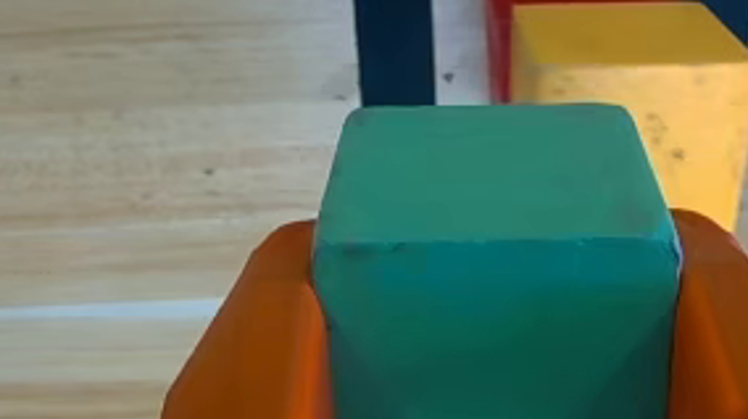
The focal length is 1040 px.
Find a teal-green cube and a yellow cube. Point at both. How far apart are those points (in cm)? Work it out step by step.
Teal-green cube: at (493, 241), depth ≈ 11.5 cm
Yellow cube: at (665, 59), depth ≈ 18.7 cm
Gap across the image ≈ 4.7 cm
Depth gap = 18.7 − 11.5 = 7.2 cm
Total distance = √(gap across the image² + depth gap²) = √(4.7² + 7.2²) = 8.6 cm
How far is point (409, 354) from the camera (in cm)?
12.0
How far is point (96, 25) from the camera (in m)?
0.260
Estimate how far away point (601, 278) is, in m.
0.115
